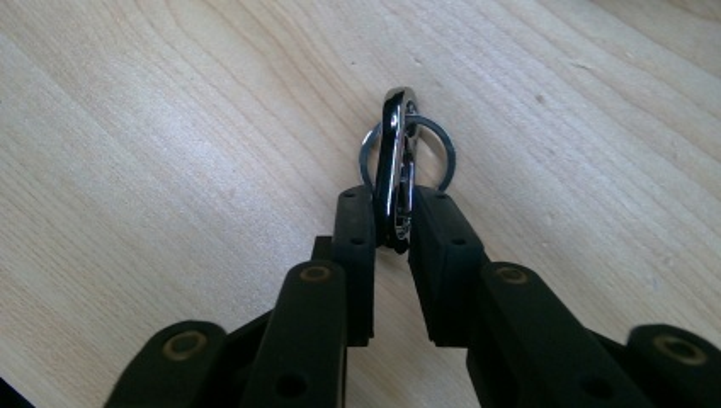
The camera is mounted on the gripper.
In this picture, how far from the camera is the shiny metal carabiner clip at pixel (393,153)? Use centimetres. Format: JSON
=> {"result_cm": 9.3}
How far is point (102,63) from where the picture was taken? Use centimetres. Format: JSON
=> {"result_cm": 11.9}
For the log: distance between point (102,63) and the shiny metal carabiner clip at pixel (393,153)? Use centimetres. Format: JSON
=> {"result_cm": 10.1}
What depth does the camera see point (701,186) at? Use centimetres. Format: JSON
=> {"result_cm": 11.8}
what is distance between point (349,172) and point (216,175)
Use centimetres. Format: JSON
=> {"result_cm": 4.4}
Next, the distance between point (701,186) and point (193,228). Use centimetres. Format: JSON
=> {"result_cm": 16.6}
